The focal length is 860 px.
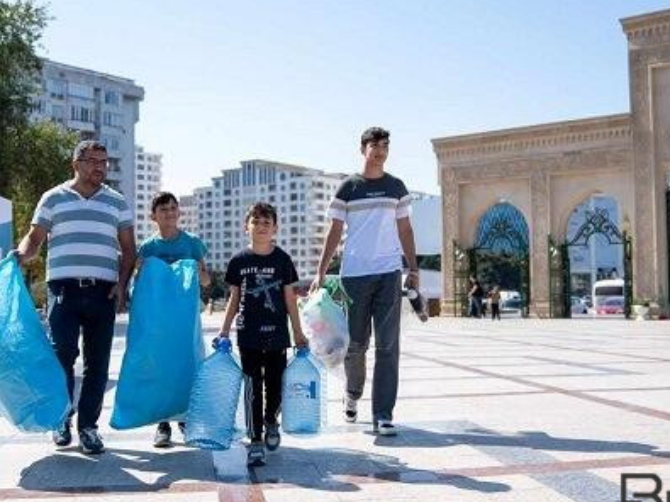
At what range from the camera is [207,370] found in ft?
15.0

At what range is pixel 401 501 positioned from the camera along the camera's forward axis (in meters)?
3.51

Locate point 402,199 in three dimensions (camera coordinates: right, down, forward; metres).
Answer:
(0.42, -0.32, 5.38)

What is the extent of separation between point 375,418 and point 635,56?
21.0 m

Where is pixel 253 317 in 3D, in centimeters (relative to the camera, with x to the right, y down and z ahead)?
(-44, 36, 464)

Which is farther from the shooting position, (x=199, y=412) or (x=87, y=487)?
(x=199, y=412)

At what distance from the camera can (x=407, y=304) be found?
5903 millimetres

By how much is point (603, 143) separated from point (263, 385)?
72.4 ft

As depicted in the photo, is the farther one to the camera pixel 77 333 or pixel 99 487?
pixel 77 333

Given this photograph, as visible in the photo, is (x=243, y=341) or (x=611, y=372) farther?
(x=611, y=372)

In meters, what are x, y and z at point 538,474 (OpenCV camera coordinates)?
(0.93, 1.02, 3.97)

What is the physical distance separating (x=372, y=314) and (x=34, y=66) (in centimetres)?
2364

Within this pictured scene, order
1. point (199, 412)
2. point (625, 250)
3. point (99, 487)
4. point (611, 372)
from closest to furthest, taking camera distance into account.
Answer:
point (99, 487) → point (199, 412) → point (611, 372) → point (625, 250)

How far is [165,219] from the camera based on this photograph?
510 cm

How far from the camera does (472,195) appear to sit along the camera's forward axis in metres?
28.3

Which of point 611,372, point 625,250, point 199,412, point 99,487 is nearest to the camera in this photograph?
point 99,487

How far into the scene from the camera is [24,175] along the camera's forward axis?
27087 millimetres

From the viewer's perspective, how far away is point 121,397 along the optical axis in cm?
466

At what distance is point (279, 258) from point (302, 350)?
1.72 feet

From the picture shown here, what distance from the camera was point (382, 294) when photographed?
207 inches

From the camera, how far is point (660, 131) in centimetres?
2313

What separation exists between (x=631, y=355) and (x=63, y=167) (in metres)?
24.7

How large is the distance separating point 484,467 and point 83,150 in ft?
9.17
